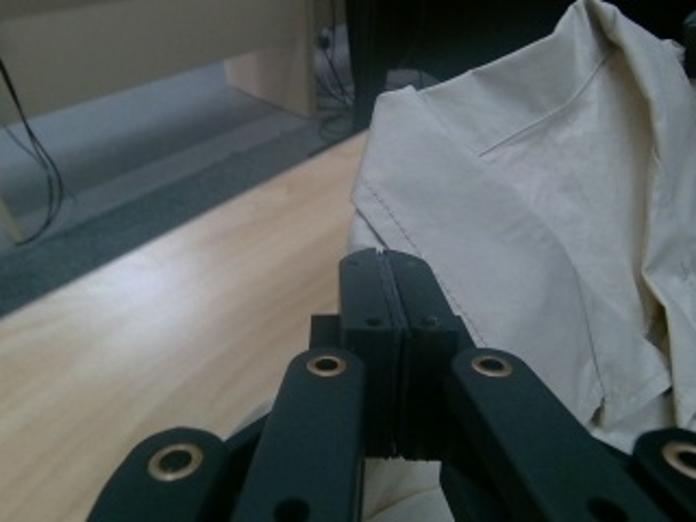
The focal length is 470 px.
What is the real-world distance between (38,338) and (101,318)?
0.035 m

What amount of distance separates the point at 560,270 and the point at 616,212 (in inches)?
2.09

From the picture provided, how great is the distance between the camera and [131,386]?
244mm

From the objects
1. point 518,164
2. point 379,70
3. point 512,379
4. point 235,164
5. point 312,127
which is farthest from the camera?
point 312,127

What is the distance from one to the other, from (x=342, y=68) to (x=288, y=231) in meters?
1.914

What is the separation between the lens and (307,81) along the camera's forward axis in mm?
1879

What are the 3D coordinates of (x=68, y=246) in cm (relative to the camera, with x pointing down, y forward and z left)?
(-4.1, 132.6, 80.5)

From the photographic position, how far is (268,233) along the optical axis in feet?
1.123

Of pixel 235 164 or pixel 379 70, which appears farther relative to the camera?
pixel 235 164

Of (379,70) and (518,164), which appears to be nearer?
(518,164)

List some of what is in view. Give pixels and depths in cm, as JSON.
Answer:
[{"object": "shirt", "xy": [516, 205], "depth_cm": 16.4}]

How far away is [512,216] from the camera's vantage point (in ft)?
0.533

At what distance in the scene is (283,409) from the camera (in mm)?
62

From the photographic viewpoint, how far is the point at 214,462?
0.056 metres

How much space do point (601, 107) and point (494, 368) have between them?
16.5 centimetres

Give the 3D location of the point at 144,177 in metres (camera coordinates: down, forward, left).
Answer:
(-0.291, 1.608, 0.705)

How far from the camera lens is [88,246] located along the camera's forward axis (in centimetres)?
132.7

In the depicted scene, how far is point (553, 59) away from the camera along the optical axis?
184mm
